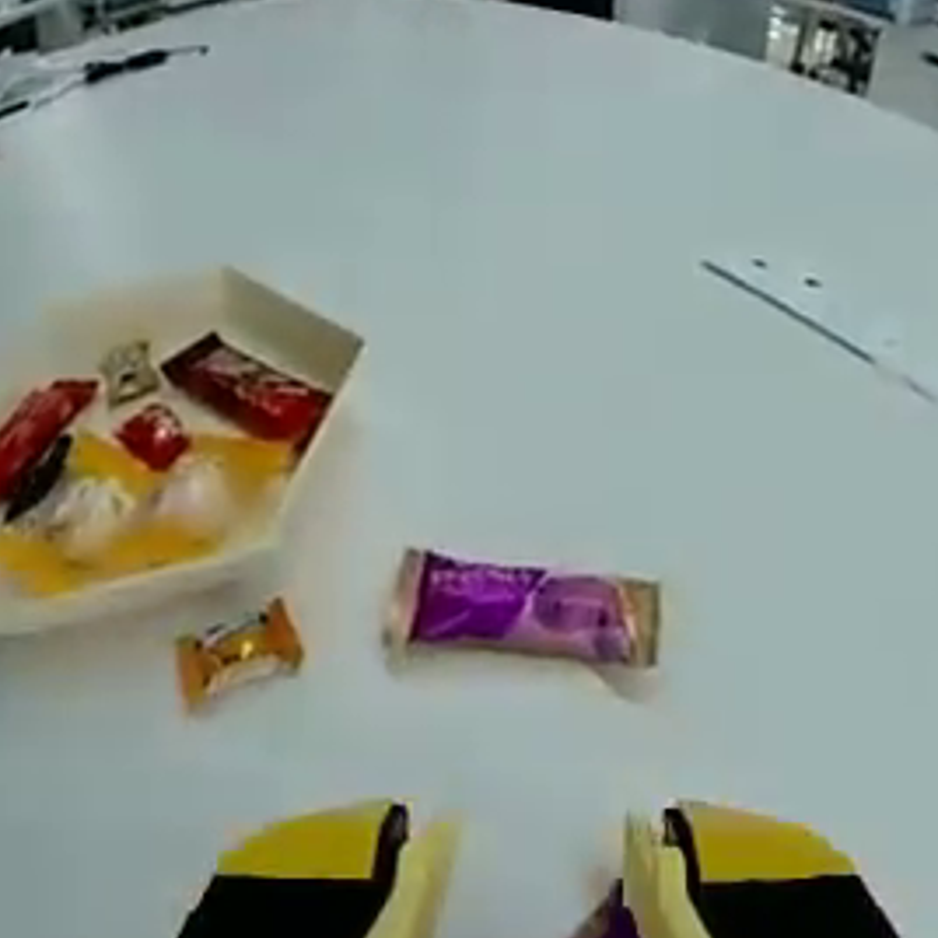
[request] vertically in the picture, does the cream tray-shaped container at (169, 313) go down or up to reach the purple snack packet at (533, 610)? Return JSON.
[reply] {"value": "down"}
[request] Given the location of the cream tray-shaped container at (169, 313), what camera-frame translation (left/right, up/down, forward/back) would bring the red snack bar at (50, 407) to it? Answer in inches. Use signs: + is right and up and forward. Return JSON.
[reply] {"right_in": 1.4, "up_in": 2.1, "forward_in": 2.1}
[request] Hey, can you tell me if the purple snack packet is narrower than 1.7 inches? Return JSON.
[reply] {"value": true}
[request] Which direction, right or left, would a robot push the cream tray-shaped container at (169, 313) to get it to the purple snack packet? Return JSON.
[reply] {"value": "right"}
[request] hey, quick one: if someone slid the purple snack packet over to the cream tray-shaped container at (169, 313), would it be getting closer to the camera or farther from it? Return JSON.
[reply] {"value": "farther"}
